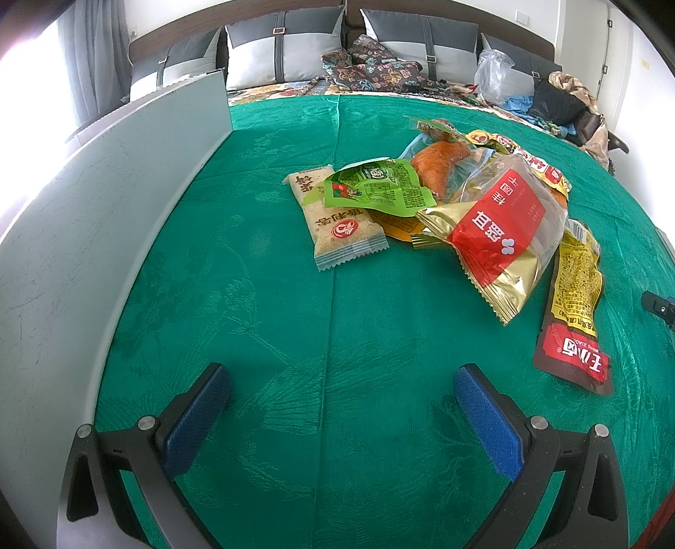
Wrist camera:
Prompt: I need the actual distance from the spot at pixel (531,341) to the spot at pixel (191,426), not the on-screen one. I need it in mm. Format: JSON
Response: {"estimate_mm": 164}

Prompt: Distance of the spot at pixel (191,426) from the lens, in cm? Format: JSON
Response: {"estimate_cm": 6.8}

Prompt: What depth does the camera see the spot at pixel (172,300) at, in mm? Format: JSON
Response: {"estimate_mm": 135}

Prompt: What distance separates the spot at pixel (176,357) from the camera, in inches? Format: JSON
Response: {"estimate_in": 4.4}

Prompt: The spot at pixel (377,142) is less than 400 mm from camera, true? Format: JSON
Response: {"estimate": true}

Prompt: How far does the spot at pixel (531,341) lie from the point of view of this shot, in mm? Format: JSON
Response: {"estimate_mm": 113}

